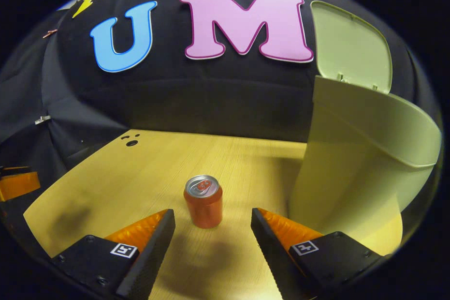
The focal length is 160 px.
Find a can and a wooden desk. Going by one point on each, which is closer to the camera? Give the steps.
Can: pixel (203, 201), depth ≈ 22.4 cm
Wooden desk: pixel (103, 181), depth ≈ 40.6 cm
Depths: 22.4 < 40.6
Closer: can
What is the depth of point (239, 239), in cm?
24.5
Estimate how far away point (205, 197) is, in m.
0.222
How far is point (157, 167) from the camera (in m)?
0.475
